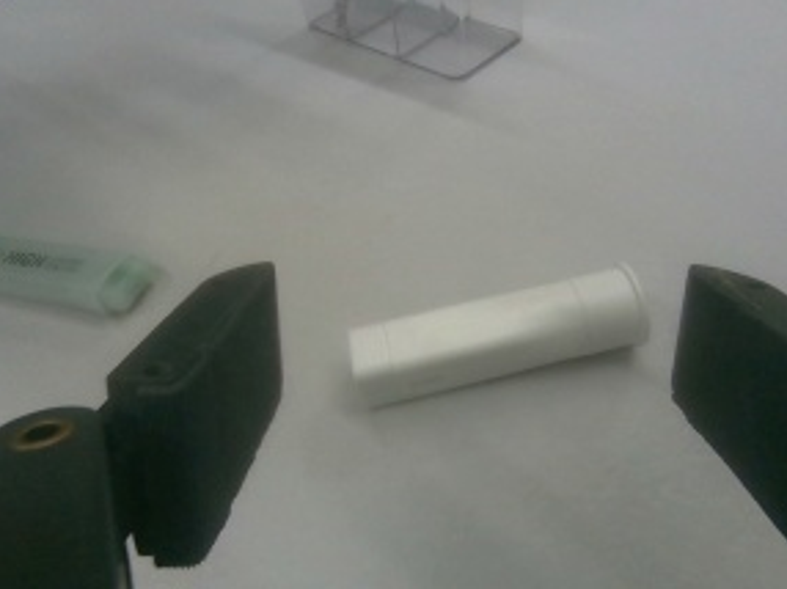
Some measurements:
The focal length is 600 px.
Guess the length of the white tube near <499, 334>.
8.8 centimetres

